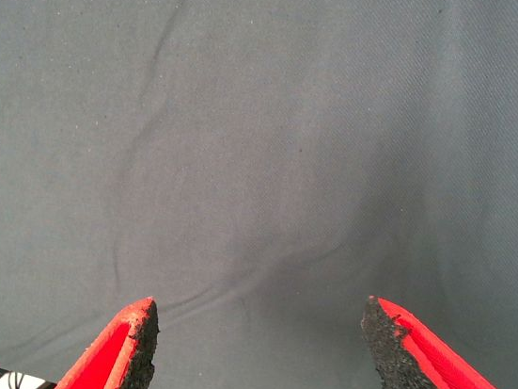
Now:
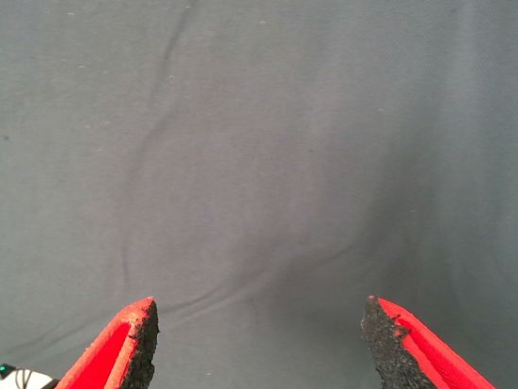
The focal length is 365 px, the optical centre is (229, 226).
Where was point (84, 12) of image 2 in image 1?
[71, 12]
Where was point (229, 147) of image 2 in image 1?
[219, 147]
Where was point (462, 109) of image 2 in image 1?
[449, 109]
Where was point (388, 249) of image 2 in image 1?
[378, 248]
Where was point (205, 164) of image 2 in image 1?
[195, 164]
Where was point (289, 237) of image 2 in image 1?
[279, 237]
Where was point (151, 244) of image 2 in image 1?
[142, 244]
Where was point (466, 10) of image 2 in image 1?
[452, 11]
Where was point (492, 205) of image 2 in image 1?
[479, 204]
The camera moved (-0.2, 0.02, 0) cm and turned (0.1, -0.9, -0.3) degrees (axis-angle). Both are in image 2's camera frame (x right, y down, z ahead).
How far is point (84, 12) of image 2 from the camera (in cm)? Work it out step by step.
In image 1: (71, 12)
Lens distortion: small
With the camera's turn undone = (71, 12) rotated by (-0.1, 0.9, 0.3) degrees = (79, 13)
Shift in x = 79 - 84 = -5 px, too small to triangulate
Depth ≈ 17.4 cm
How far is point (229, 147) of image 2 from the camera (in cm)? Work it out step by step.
In image 1: (219, 147)
Lens distortion: small
With the camera's turn undone = (219, 147) rotated by (-0.1, 0.9, 0.3) degrees = (225, 148)
Shift in x = 225 - 229 = -4 px, too small to triangulate
Depth ≈ 18.2 cm
